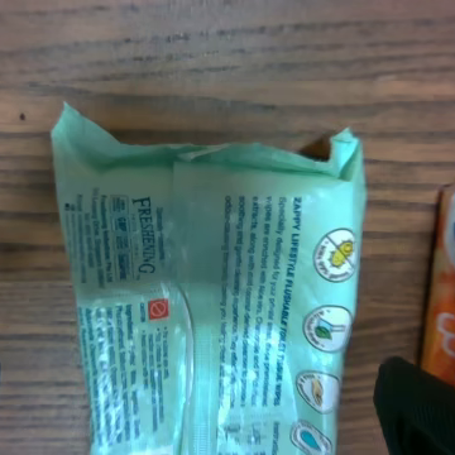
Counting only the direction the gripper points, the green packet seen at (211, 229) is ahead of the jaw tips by 0.016 meters.
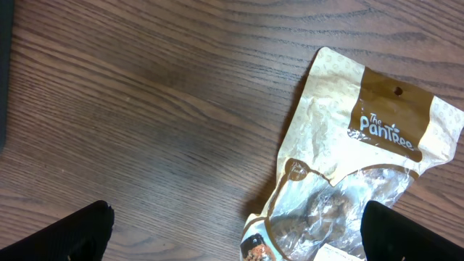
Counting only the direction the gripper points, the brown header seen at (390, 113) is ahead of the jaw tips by 0.113 meters.
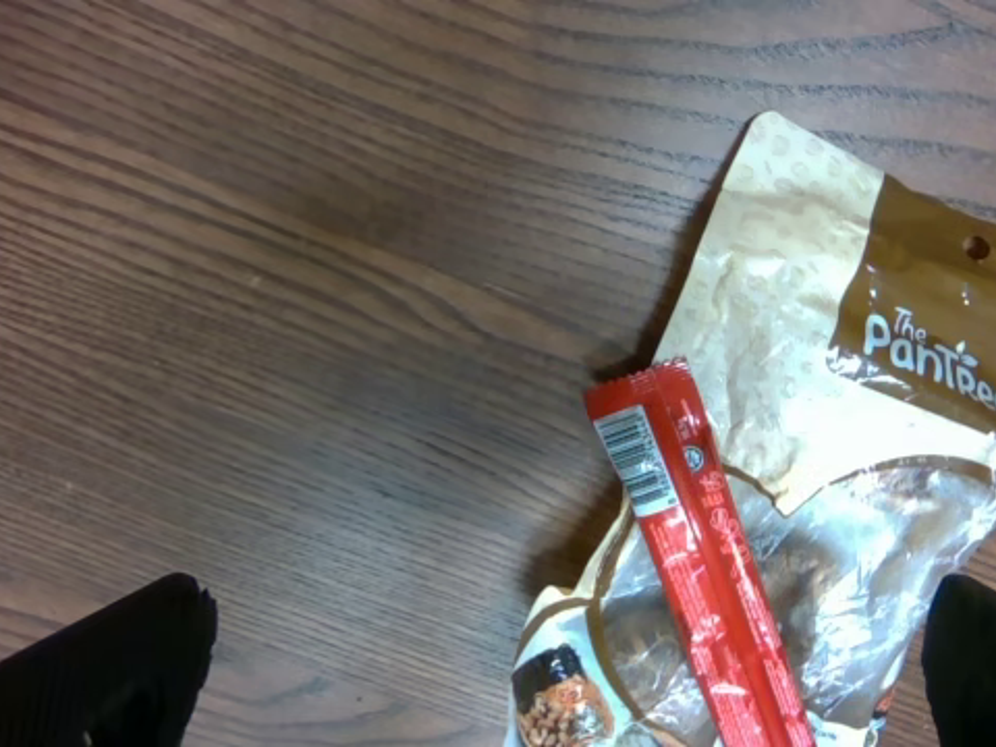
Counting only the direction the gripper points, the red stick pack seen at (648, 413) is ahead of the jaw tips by 0.105 meters.
